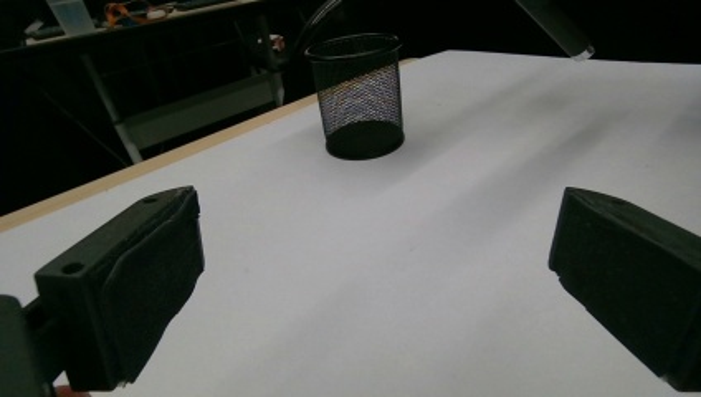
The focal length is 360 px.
1. From the camera, how far is point (617, 295)?
A. 72 mm
B. 321 mm
C. 152 mm
A. 72 mm
2. From the camera, how far is point (167, 119)?
A. 769 mm
B. 1087 mm
C. 2176 mm
D. 1538 mm
D. 1538 mm
3. From the camera, how far is point (544, 134)?
A. 602 mm
B. 344 mm
B. 344 mm
4. From the camera, how far is point (195, 43)?
A. 1207 mm
B. 1879 mm
C. 2927 mm
D. 775 mm
B. 1879 mm
5. From the camera, how far is point (156, 27)?
A. 3223 mm
B. 943 mm
C. 1743 mm
D. 510 mm
B. 943 mm
6. From the camera, how far is point (604, 151)?
A. 305 mm
B. 654 mm
A. 305 mm
7. For this image, determine the depth of point (190, 52).
A. 4005 mm
B. 1857 mm
B. 1857 mm
8. Can you estimate how far point (544, 134) is from point (195, 43)?
A. 10930 mm
B. 6184 mm
C. 1980 mm
D. 3499 mm
C. 1980 mm
